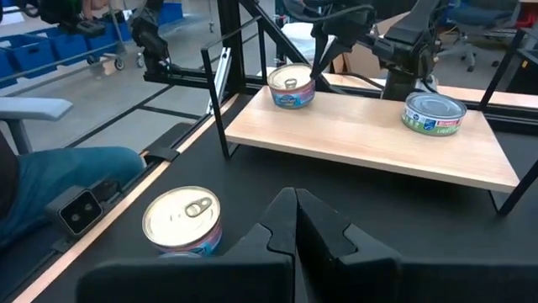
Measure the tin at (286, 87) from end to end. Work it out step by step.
Real size ≈ 7.6 cm
Edges: (271, 92), (314, 81)
Size in pixels = √((314 - 271)² + (92 - 81)²) = 44 px
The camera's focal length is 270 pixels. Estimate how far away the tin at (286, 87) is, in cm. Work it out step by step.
Depth = focal length · real size / size in pixels = 270 · 7.6 / 44 = 46.6 cm
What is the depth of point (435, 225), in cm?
33.5
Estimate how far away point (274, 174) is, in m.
0.424
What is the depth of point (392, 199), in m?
0.372
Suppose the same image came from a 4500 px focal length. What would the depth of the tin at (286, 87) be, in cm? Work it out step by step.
Depth = focal length · real size / size in pixels = 4500 · 7.6 / 44 = 777.3 cm
